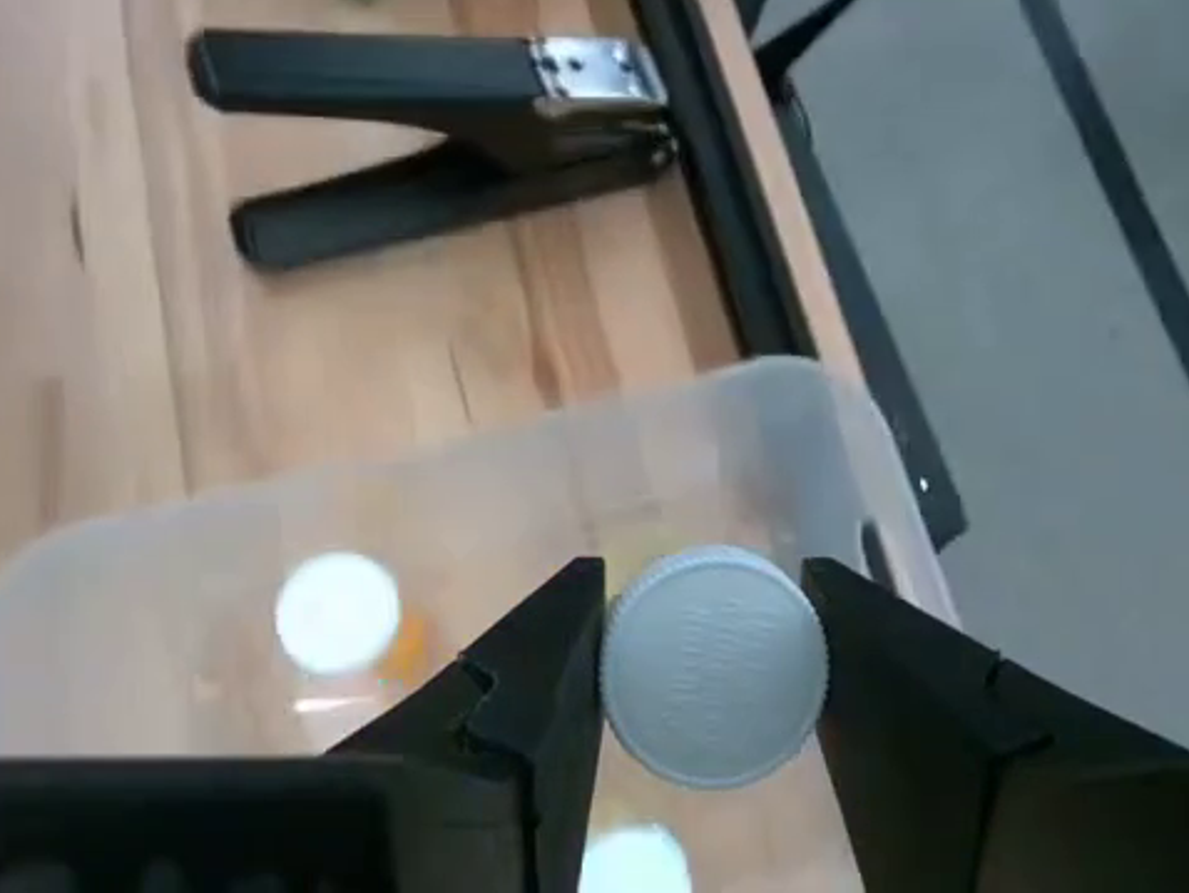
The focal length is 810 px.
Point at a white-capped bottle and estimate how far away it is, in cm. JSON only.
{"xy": [710, 670], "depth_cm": 8.6}
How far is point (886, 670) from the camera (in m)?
0.078
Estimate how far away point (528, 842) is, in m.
0.061
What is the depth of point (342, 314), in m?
0.262
